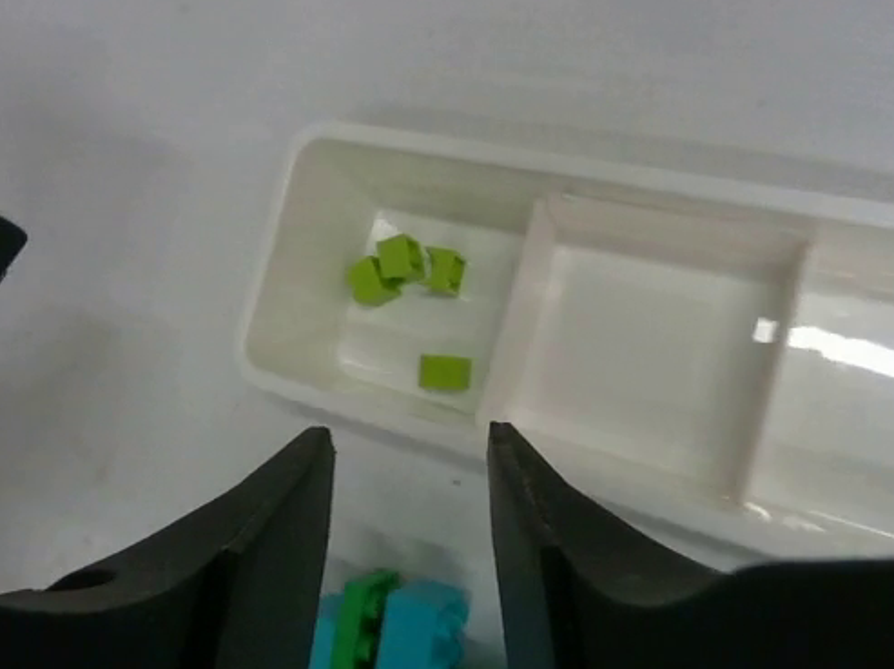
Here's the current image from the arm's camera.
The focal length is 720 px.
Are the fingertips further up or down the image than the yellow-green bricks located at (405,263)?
down

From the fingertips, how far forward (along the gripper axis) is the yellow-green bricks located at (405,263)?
12.7cm

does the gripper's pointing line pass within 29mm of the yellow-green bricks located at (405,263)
no

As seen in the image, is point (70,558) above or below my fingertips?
below

